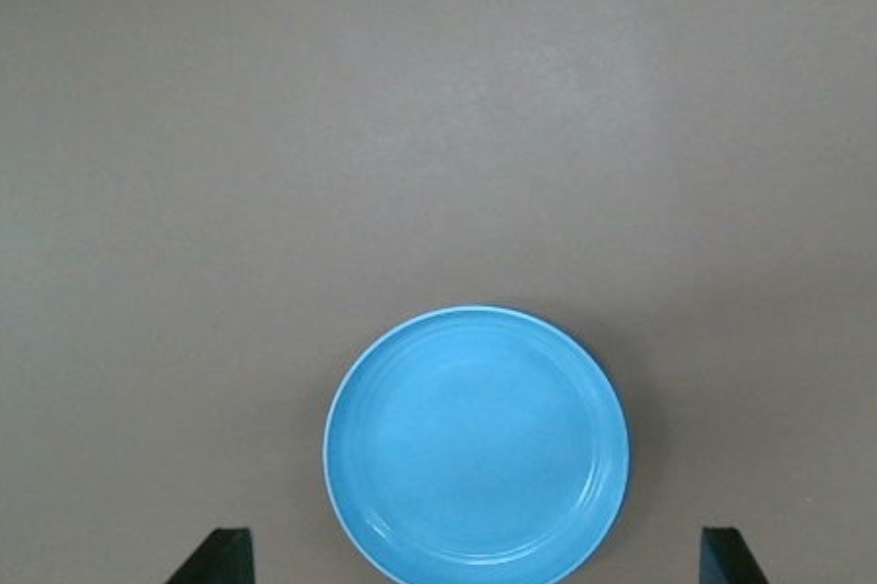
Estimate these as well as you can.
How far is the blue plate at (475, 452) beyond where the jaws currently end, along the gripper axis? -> 0.34 m
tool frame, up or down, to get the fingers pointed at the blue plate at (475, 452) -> Down
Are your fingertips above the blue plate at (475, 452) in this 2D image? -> No
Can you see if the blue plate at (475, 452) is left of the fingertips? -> Yes
